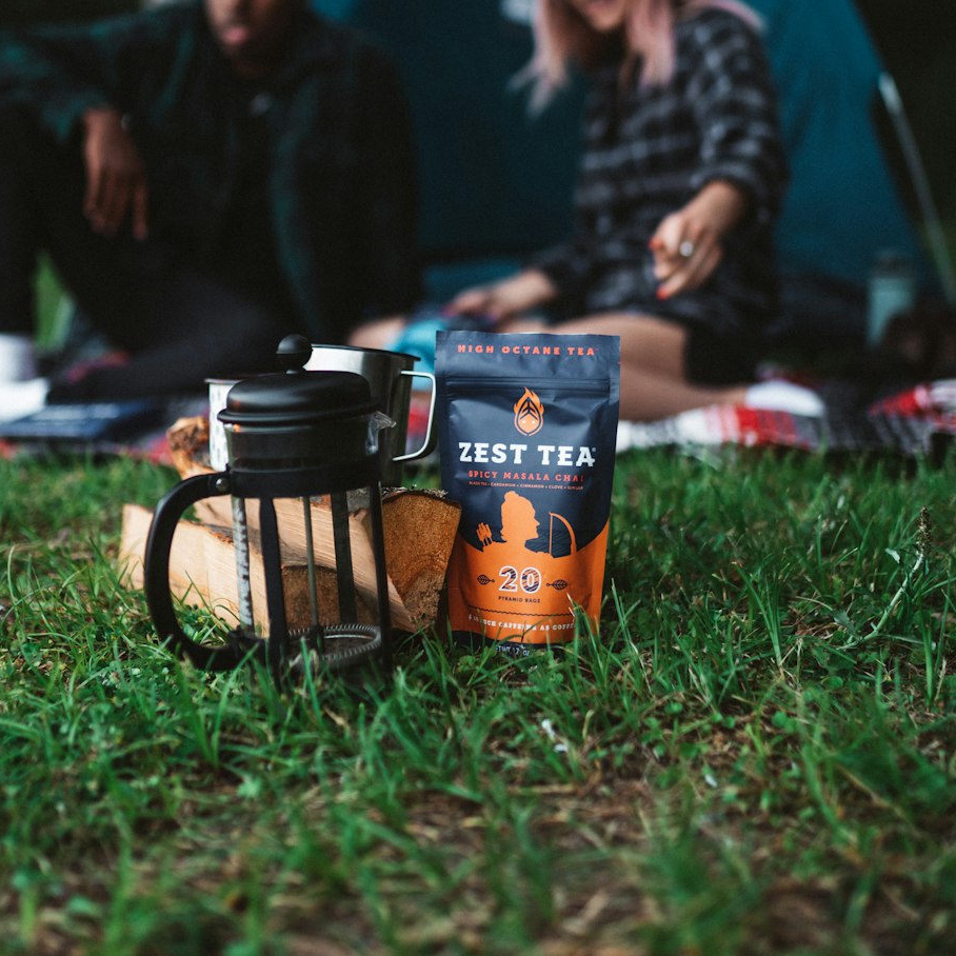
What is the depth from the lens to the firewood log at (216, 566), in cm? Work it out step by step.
Opposite edges: (119, 551), (412, 620)
Physical size across the line of sight: about 35.3 cm
Size in pixels = sqrt((412 - 119)^2 + (620 - 551)^2) = 301 px
Focal length: about 1110 px
Distance = focal length * physical size / size in pixels = 1110 * 35.3 / 301 = 130.2 cm
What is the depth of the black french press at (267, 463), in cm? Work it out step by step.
Opposite edges: (280, 341), (280, 675)
Physical size across the line of sight: about 30.7 cm
Size in pixels = 675 - 341 = 334 px
Distance = focal length * physical size / size in pixels = 1110 * 30.7 / 334 = 102.0 cm
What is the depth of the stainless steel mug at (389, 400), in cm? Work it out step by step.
Opposite edges: (311, 348), (401, 480)
Physical size across the line of sight: about 17.7 cm
Size in pixels = sqrt((401 - 311)^2 + (480 - 348)^2) = 160 px
Distance = focal length * physical size / size in pixels = 1110 * 17.7 / 160 = 122.8 cm
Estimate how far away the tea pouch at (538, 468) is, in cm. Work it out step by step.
Opposite edges: (526, 333), (526, 644)
Physical size across the line of sight: about 33.6 cm
Size in pixels = 644 - 333 = 311 px
Distance = focal length * physical size / size in pixels = 1110 * 33.6 / 311 = 119.9 cm
